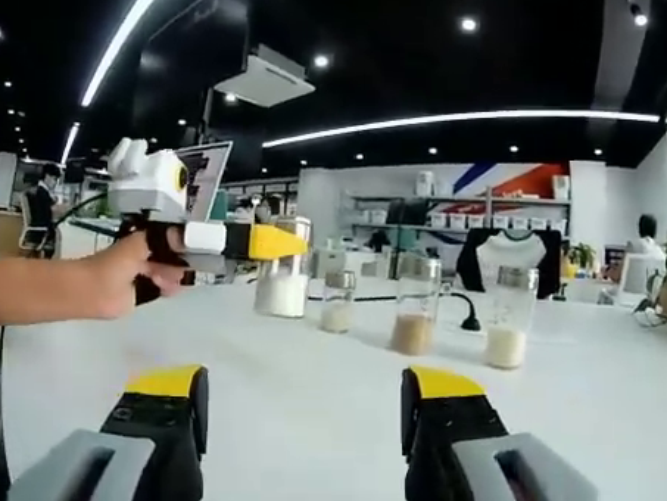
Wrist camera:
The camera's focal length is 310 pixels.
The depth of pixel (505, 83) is 2.91 m.
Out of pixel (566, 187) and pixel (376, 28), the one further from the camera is pixel (566, 187).
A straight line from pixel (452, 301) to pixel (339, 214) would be 4.98 m long.
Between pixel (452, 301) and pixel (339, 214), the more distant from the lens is pixel (339, 214).
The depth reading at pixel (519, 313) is 0.31 m.
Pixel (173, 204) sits 0.24 m from the camera.
